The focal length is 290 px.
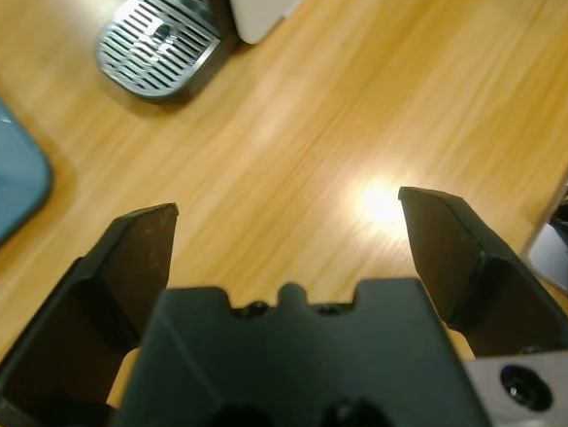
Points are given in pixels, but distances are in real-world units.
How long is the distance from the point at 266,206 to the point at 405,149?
0.123 m

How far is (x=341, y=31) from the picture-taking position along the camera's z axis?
259mm

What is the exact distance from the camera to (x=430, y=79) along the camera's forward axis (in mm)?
248

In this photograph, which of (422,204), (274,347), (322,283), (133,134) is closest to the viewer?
(274,347)

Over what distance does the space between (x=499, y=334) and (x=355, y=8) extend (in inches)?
11.28

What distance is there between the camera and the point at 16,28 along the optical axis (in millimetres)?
267

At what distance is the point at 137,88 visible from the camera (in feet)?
0.735

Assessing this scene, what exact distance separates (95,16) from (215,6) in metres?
0.144

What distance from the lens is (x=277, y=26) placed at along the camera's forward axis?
0.854 ft

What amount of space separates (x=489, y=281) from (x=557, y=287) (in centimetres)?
20.5

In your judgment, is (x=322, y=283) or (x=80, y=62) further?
(x=80, y=62)

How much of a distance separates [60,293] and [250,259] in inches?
6.29

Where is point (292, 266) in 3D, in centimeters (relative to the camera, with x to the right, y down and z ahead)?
(0.7, 4.1, 22.2)

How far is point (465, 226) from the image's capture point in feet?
0.264

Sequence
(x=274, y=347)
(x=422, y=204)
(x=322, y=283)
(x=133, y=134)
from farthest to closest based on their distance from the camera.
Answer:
(x=133, y=134) > (x=322, y=283) > (x=422, y=204) > (x=274, y=347)

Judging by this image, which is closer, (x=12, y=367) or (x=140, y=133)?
(x=12, y=367)

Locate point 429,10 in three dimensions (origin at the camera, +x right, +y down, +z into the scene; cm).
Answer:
(13.1, -18.2, 26.1)

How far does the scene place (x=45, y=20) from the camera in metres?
0.267

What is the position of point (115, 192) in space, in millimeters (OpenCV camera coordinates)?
(-137, -17, 237)

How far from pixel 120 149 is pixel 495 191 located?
30.8 centimetres

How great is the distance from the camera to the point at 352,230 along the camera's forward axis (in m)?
0.226

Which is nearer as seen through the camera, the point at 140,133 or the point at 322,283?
the point at 322,283

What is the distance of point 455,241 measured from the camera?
8.4cm
